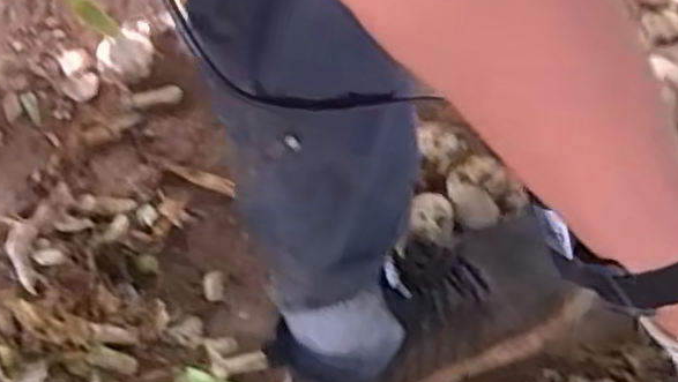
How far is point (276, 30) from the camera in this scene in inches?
15.02

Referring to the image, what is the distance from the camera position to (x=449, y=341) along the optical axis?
56.2 cm

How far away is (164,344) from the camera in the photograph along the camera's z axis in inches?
24.53

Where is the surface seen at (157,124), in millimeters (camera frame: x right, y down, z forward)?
(-161, -60, 672)

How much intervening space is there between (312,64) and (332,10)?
3.2 cm

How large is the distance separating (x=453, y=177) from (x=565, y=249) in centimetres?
22.1

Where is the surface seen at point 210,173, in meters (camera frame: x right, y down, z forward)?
(-0.112, -0.015, 0.664)

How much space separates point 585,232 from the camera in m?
0.361

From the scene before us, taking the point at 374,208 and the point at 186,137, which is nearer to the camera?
the point at 374,208

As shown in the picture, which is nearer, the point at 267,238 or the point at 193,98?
the point at 267,238

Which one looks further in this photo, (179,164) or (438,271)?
(179,164)

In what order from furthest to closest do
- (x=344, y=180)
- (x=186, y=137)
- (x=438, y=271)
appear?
(x=186, y=137) > (x=438, y=271) > (x=344, y=180)

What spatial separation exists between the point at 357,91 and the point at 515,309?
21.4 centimetres

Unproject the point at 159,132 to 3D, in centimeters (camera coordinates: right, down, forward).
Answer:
(-15.9, -5.2, 67.3)

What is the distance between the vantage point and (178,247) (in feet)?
2.105

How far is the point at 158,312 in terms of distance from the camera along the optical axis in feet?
2.050

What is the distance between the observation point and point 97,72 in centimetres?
68.4

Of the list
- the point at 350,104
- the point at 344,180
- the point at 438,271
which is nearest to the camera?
the point at 350,104

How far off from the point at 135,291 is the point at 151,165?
11.1 centimetres

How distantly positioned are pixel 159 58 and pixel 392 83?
338 millimetres

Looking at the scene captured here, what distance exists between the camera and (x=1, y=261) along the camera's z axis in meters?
0.590

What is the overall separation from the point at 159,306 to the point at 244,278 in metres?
0.074

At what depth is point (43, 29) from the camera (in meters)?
0.686
